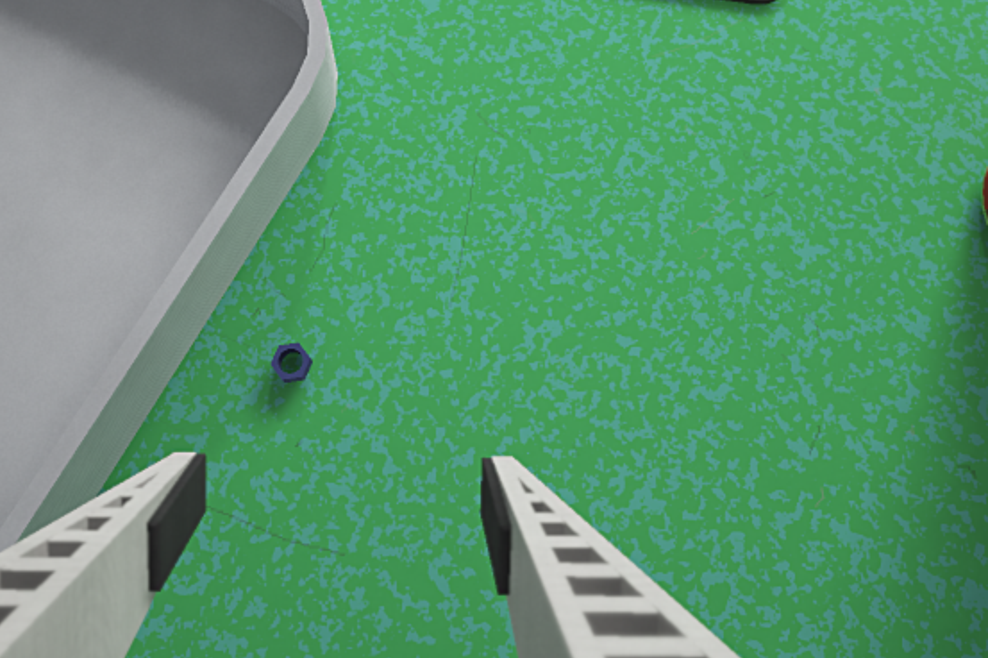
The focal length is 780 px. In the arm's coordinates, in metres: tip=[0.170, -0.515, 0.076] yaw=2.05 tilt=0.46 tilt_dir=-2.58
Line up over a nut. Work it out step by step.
Nut: at (286, 351)
Where the gripper would land: (370, 498)
Error right in the image ≈ -0.024 m
Error up in the image ≈ 0.038 m
Image right, in the arm's axes = (cos(yaw), sin(yaw)) = (cos(2.05), sin(2.05)) = (-0.461, 0.887)
Image up, in the arm's axes = (-sin(yaw), cos(yaw)) = (-0.887, -0.461)
Move = error right × image right + error up × image up = -0.024 × (-0.461, 0.887) + 0.038 × (-0.887, -0.461) = (-0.023, -0.039) m
Goal = tip + move = (0.170, -0.515) + (-0.023, -0.039) = (0.147, -0.554) m
Length of the move = √((-0.023)² + (-0.039)²) = 0.045 m
Lined up already (within 0.02 m)? 0.045 ≥ 0.02, so no
